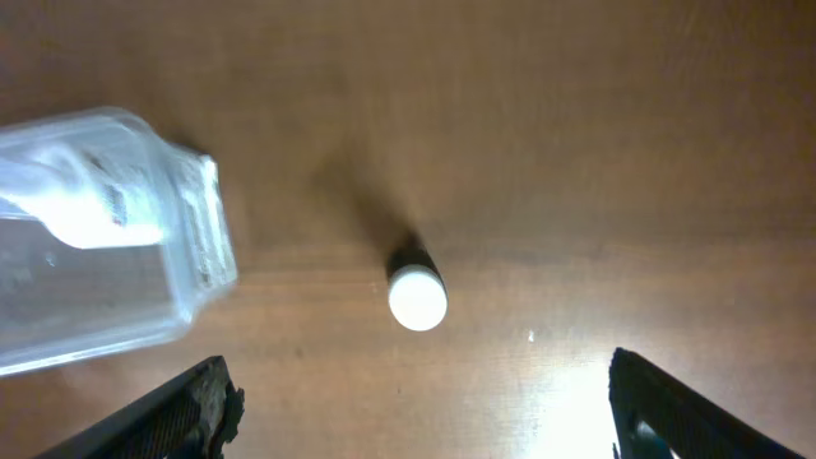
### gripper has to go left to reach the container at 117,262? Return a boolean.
true

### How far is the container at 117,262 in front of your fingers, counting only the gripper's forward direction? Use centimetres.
approximately 21.9 cm

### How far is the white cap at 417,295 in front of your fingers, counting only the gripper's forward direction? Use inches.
approximately 4.9 in

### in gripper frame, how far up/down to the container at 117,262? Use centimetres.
down 9.3 cm

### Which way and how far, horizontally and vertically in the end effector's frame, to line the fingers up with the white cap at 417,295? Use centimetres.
right 0.7 cm, down 5.9 cm

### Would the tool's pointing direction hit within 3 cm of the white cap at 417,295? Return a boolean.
false

